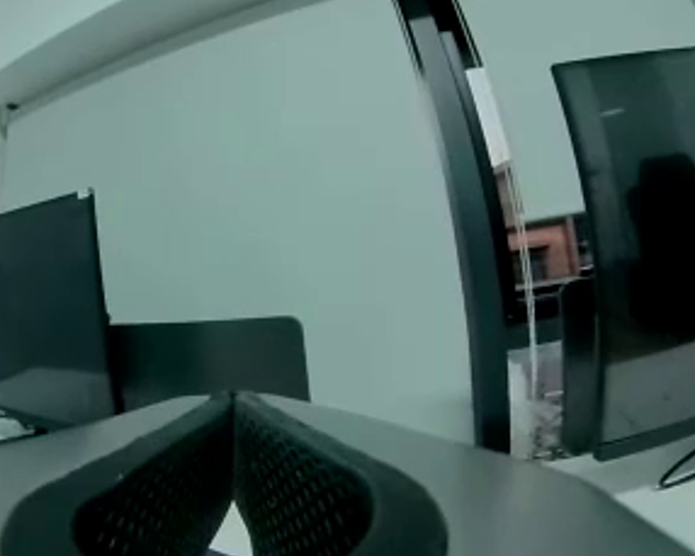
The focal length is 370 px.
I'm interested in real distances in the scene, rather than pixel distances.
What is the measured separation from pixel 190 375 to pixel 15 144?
101.3 cm

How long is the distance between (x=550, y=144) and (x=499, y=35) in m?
0.26

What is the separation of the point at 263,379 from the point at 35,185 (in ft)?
3.00

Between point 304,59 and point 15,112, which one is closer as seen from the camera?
point 304,59

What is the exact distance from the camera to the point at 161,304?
0.75 meters

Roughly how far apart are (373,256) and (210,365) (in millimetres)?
354

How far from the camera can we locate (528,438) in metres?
0.79

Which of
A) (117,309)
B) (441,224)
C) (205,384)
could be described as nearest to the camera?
(205,384)

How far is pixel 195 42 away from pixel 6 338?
0.79 metres

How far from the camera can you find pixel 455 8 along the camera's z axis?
72.8cm

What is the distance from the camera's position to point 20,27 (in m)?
0.64

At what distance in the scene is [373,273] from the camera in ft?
2.32

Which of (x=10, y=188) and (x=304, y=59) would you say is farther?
(x=10, y=188)

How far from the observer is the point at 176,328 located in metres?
0.55

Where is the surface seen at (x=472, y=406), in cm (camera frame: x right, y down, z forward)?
(23.8, 23.9, 70.1)

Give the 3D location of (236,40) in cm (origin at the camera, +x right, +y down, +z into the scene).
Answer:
(-23.5, -56.1, 72.5)

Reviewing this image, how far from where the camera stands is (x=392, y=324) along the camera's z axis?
27.83 inches

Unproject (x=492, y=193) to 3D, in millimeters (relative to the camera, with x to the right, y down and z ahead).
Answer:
(317, -174, 794)

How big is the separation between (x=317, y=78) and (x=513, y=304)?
0.63m

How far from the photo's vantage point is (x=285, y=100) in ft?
2.35

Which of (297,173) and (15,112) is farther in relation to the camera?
(15,112)

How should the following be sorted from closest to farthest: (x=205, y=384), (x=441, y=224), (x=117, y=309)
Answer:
(x=205, y=384), (x=441, y=224), (x=117, y=309)

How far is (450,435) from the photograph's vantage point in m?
0.70
